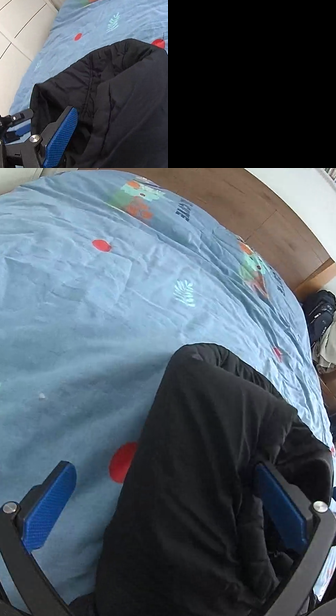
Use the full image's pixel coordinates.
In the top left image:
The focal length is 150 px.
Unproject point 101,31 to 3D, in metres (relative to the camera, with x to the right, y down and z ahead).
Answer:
(0.057, -0.187, 0.507)

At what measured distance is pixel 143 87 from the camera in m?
0.144

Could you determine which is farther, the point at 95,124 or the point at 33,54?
the point at 33,54

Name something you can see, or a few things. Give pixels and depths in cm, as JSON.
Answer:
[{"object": "hood", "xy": [127, 84], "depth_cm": 15.3}]

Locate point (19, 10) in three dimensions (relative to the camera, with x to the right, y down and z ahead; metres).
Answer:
(-0.661, -0.642, 1.203)

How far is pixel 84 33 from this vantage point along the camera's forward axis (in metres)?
0.606

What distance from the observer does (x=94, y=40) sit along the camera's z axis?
0.505 meters

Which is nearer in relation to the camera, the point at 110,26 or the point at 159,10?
the point at 159,10

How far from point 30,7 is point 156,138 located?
5.062 feet

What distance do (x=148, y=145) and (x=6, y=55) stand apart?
123.3cm

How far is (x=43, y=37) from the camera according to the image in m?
1.387

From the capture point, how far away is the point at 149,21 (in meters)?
0.349

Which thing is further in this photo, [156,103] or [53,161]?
[156,103]

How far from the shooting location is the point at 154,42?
11.76 inches

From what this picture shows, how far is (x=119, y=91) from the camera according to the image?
0.507 ft

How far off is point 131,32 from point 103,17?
242 mm

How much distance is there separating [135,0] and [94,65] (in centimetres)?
35.4

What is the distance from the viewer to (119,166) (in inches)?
5.54
